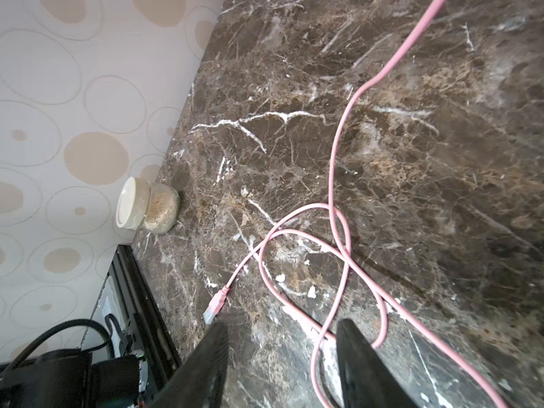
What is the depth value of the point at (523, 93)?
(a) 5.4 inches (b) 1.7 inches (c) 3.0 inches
(a) 5.4 inches
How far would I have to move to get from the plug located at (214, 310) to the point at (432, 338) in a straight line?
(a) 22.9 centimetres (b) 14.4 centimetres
(a) 22.9 centimetres
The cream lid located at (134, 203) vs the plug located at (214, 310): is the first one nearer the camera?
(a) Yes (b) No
(b) No
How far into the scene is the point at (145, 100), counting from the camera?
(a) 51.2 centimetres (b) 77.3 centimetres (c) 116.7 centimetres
(a) 51.2 centimetres
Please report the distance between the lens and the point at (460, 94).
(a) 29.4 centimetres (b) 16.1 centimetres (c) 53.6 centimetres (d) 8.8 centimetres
(b) 16.1 centimetres
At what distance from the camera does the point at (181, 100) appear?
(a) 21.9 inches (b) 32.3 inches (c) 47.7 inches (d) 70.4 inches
(a) 21.9 inches
